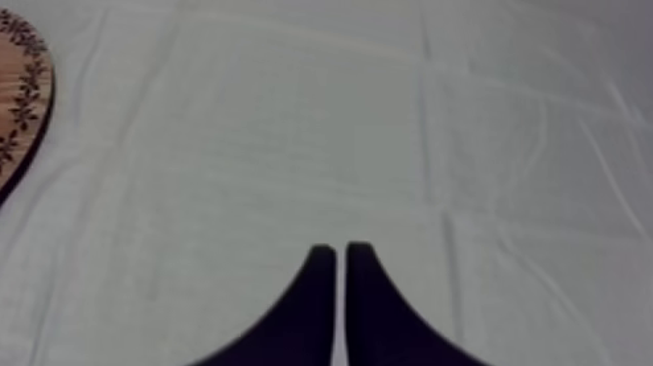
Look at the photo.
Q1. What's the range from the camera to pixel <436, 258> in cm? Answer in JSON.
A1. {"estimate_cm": 33.1}

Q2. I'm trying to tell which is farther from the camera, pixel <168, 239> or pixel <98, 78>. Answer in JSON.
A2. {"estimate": "pixel <98, 78>"}

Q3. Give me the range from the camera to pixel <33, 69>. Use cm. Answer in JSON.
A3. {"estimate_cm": 36.8}

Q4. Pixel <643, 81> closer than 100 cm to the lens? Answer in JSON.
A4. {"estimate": true}

